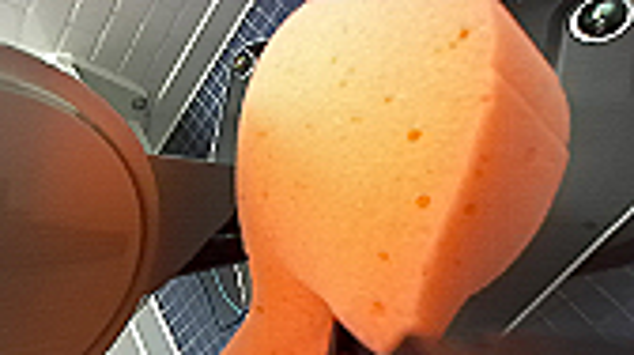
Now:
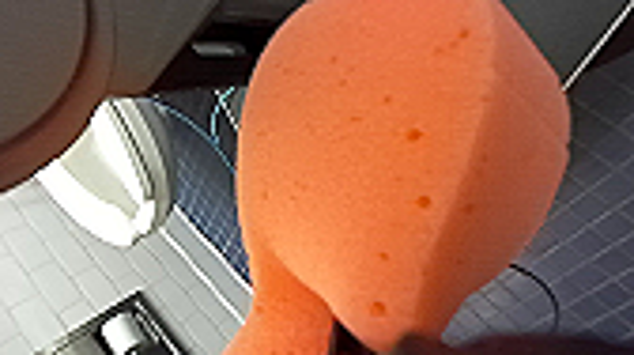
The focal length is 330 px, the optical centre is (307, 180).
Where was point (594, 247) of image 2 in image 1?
out of view
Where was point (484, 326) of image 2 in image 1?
out of view
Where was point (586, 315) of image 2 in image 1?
out of view
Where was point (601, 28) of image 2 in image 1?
[574, 251]
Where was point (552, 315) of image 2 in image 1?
out of view
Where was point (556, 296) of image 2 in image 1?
out of view
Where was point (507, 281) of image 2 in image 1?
out of view
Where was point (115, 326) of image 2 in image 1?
out of view
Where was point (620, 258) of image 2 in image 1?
out of view
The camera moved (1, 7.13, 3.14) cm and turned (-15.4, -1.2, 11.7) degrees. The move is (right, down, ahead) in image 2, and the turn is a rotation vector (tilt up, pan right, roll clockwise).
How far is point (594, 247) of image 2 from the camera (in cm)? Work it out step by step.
Same point in image 1: out of view, so can't triangulate
Estimated depth ≈ 62.6 cm
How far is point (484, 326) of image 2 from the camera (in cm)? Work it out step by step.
Same point in image 1: out of view, so can't triangulate
Estimated depth ≈ 78.7 cm
